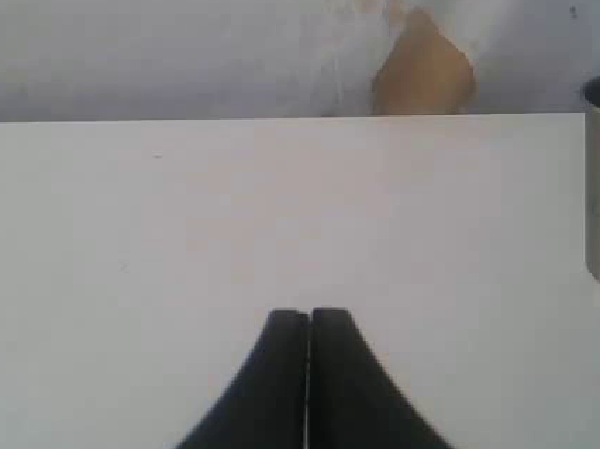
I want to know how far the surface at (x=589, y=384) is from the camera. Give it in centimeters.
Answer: 36.8 centimeters
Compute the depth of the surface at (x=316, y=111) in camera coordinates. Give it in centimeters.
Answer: 75.1 centimeters
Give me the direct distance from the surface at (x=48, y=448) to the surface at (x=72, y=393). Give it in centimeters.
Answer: 3.7 centimeters
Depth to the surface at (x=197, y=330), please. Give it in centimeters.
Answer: 42.2 centimeters
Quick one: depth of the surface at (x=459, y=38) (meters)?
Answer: 0.696 meters
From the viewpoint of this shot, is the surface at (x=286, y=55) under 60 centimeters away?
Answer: No
